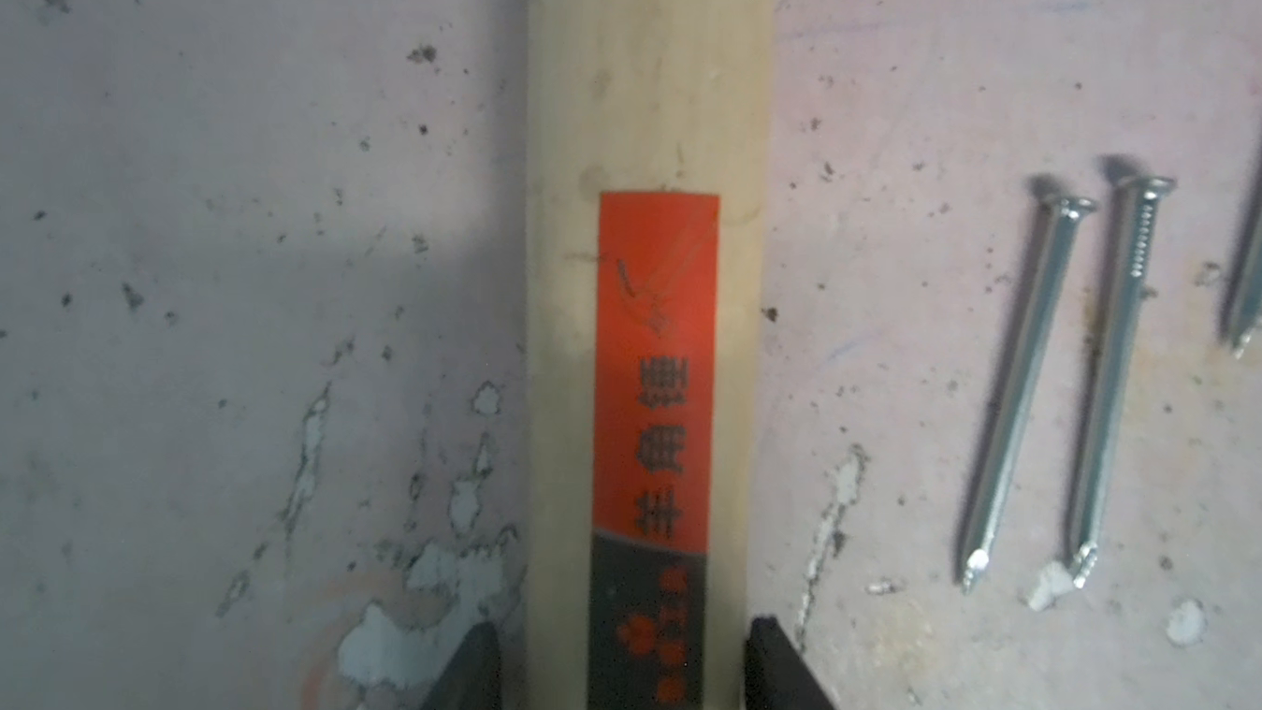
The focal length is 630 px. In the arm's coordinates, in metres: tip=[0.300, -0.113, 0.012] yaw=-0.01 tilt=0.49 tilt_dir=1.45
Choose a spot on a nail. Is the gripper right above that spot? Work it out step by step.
Nail: at (1063, 210)
Going straight down, the gripper lands at: (621, 632)
Offset right in the picture ~ 0.069 m
Offset up in the picture ~ 0.060 m
Picture right, in the arm's axes = (cos(yaw), sin(yaw)) = (cos(-0.01), sin(-0.01)) = (1.000, -0.010)
Picture up, in the arm's axes = (-sin(yaw), cos(yaw)) = (0.010, 1.000)
Move = offset right * picture right + offset up * picture up = 0.069 * (1.000, -0.010) + 0.060 * (0.010, 1.000) = (0.070, 0.059) m
Goal = tip + move = (0.300, -0.113) + (0.070, 0.059) = (0.370, -0.054) m
Length of the move = sqrt(0.070**2 + 0.059**2) = 0.092 m
Lined up (within 0.02 m)? 0.092 >= 0.02, so no
